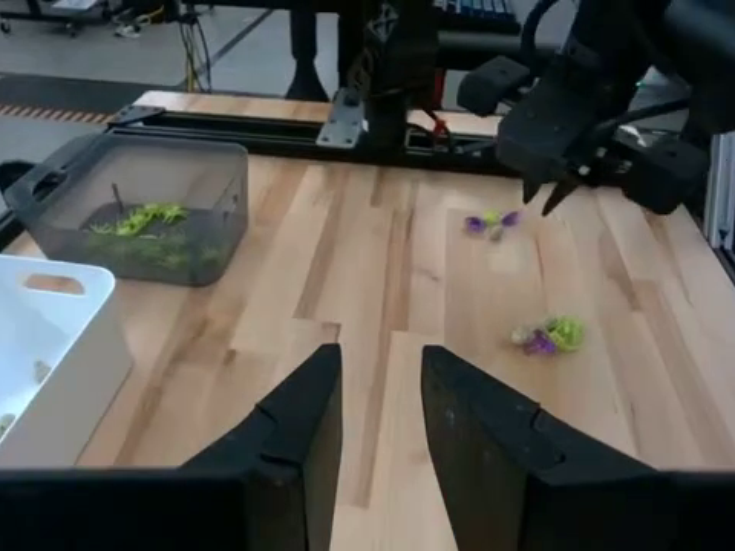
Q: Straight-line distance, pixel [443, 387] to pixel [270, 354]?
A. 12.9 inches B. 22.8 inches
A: A
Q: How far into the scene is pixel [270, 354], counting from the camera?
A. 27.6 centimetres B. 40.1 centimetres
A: B
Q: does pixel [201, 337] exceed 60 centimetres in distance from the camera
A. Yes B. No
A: B
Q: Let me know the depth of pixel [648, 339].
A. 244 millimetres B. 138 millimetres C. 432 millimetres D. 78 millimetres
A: C
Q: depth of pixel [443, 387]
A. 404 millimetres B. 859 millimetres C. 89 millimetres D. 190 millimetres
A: C
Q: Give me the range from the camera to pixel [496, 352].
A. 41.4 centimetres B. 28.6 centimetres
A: A
